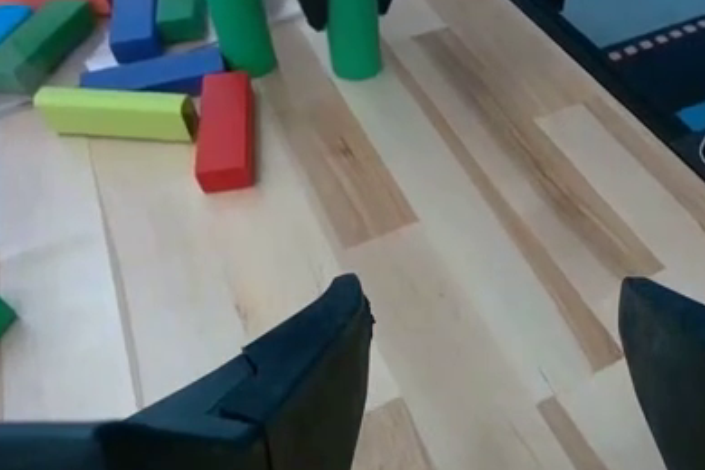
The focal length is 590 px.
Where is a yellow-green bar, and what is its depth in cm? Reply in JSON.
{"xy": [120, 112], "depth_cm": 28.9}
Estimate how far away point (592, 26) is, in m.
1.74
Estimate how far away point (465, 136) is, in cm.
31.4
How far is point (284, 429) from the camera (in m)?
0.06
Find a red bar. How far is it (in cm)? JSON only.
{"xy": [223, 131], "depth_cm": 29.1}
